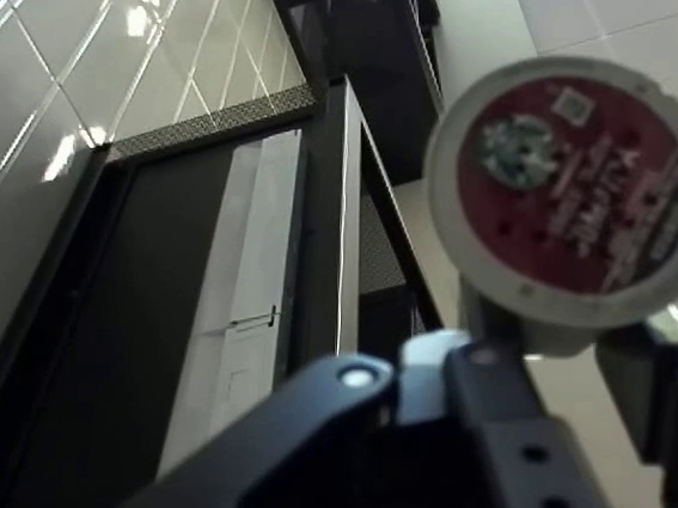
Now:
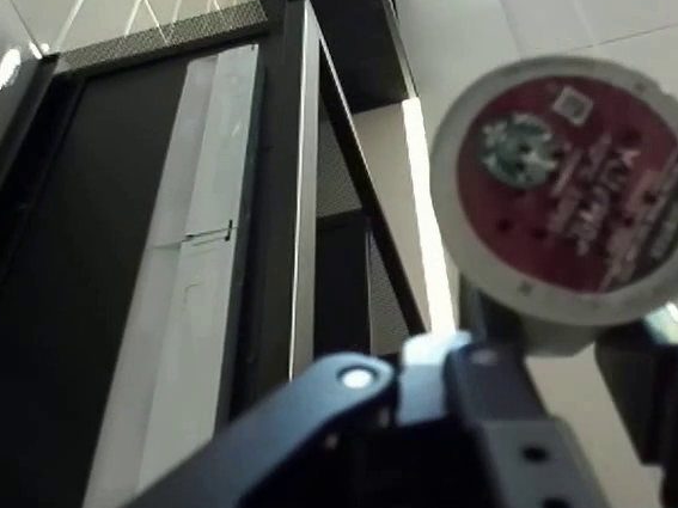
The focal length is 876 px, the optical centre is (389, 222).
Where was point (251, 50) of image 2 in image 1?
[294, 135]
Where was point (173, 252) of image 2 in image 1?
[218, 339]
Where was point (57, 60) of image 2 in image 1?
[110, 149]
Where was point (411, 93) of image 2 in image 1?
hidden
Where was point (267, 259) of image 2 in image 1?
[310, 344]
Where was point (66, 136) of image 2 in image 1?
[117, 223]
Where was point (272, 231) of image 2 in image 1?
[314, 315]
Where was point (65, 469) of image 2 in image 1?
out of view
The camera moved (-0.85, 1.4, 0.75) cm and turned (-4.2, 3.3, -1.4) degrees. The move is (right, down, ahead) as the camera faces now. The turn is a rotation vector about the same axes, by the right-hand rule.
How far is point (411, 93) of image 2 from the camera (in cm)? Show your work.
In image 1: hidden, so can't triangulate
Depth ≈ 246.7 cm
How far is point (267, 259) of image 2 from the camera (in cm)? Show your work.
In image 1: (310, 344)
Lens distortion: small
Without the rotation = (310, 344) rotated by (4.2, -3.3, 1.4) degrees = (257, 277)
Shift in y = 277 − 259 = 18 px
Pixels from centre = 277 − 222 = 55 px
Depth = (focal length × move down − pixels from centre × move ahead) / shift = (876 × 1.4 − 55 × 0.75) / 18 = (1226.4 − 41.25) / 18 = 1185.15 / 18 = 65.8 cm
